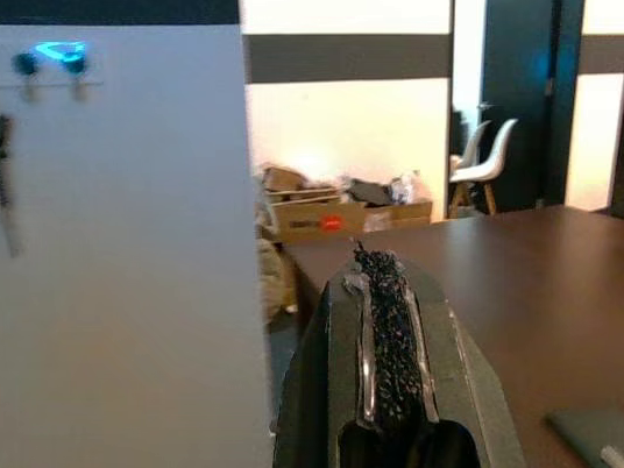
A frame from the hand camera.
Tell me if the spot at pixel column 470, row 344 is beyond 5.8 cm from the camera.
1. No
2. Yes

2. Yes

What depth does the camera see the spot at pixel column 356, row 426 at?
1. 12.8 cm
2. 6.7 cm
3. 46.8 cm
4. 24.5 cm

2. 6.7 cm

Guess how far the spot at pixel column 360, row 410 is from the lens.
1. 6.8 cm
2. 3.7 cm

1. 6.8 cm

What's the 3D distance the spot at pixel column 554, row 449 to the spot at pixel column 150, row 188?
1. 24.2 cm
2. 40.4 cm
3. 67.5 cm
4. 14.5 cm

2. 40.4 cm

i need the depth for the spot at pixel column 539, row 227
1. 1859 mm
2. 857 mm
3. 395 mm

2. 857 mm

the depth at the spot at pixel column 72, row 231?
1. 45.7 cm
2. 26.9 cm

1. 45.7 cm

